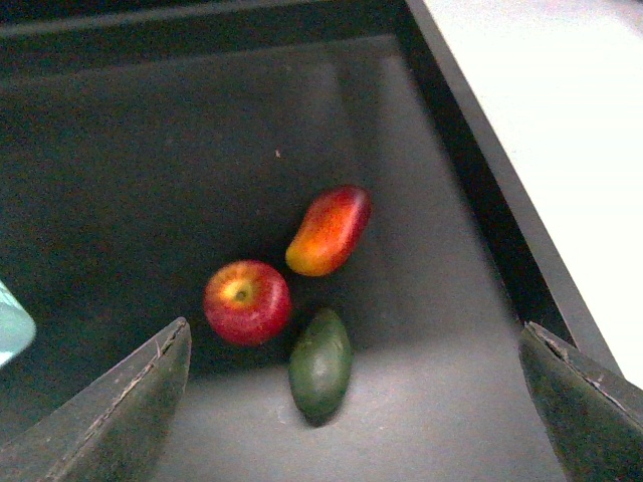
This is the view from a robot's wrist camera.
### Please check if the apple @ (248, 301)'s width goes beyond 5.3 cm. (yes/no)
yes

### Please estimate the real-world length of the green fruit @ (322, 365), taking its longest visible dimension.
10.5 cm

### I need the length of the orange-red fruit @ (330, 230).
11.1 cm

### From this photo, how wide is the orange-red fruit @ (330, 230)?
6.2 cm

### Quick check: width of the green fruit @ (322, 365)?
5.4 cm

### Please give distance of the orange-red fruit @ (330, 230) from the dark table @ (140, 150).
31.0 cm

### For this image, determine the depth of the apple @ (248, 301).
35.5 cm

